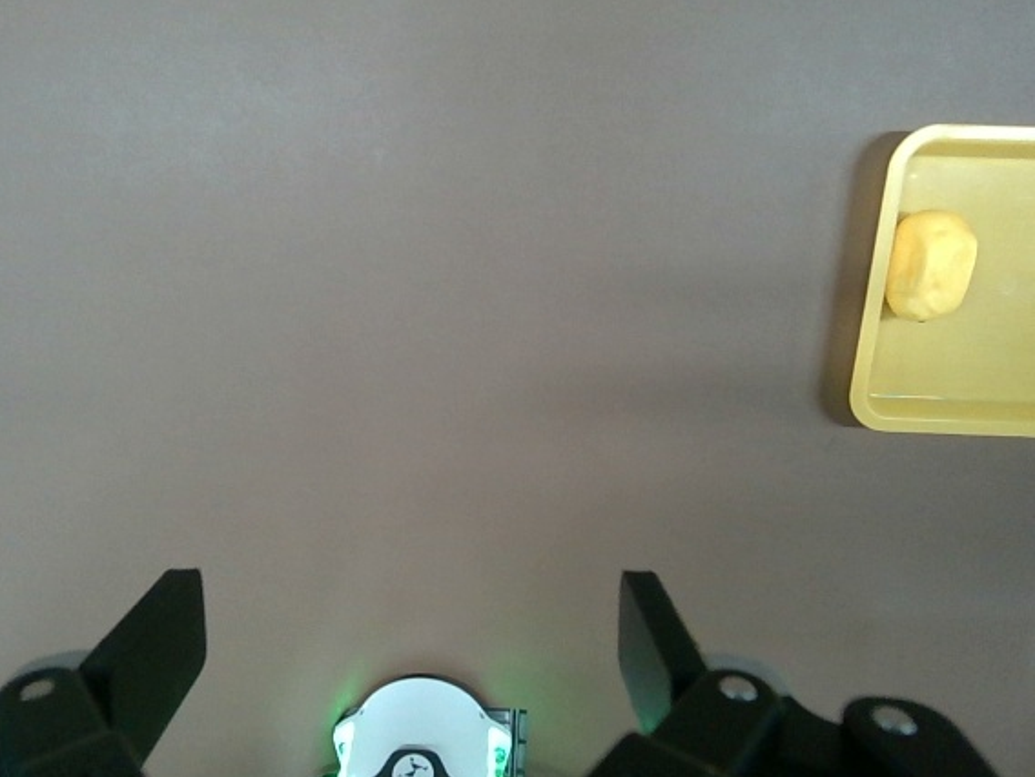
Operator: If only the left half of the picture were kept, would the potato be cropped out?
Robot: yes
Operator: Would the potato mostly fit inside a crop of the image's right half?
Robot: yes
